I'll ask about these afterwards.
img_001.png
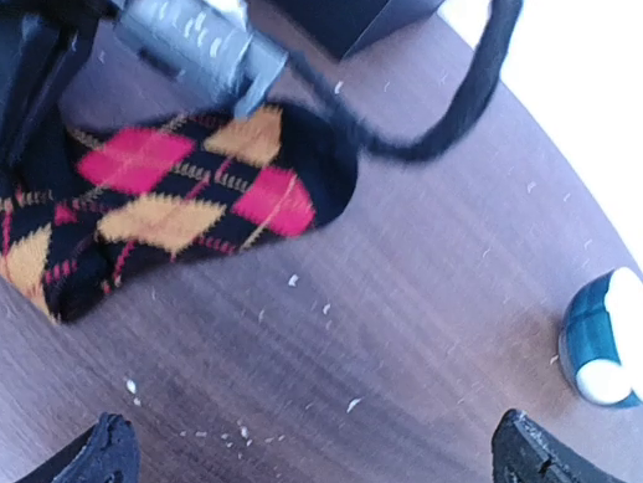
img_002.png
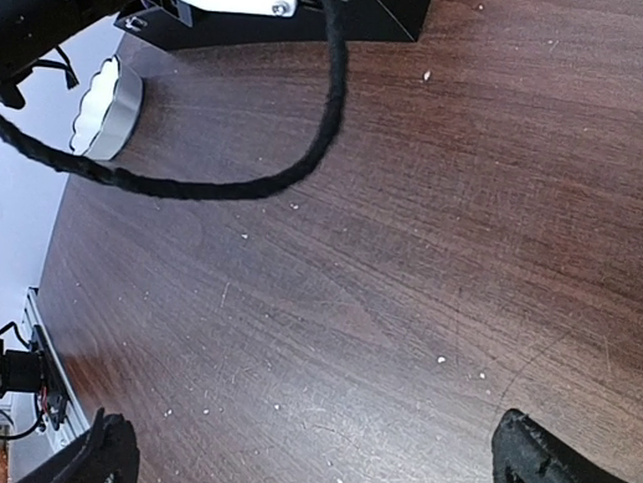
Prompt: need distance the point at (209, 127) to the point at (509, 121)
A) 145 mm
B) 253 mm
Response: B)

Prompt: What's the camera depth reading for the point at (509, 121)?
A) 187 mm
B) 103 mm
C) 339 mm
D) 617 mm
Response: A)

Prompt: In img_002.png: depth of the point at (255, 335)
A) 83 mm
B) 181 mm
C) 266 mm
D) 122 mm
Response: C)

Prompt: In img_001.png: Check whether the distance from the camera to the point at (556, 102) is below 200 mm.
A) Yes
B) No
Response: B)

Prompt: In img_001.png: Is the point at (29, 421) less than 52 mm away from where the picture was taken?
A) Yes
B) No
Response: B)

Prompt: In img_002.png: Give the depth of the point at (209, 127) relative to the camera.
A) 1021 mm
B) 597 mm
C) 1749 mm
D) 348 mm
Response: D)

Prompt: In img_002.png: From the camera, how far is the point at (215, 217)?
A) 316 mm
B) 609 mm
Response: A)

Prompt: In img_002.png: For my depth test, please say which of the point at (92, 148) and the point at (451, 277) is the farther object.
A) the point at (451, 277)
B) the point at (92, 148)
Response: B)

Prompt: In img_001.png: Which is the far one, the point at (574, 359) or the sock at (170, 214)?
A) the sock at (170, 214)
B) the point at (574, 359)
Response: B)

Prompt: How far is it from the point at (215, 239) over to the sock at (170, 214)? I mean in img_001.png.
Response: 23 mm

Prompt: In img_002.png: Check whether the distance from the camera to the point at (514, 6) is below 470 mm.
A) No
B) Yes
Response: B)

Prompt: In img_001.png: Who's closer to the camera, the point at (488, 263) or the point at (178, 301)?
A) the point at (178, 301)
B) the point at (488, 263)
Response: A)

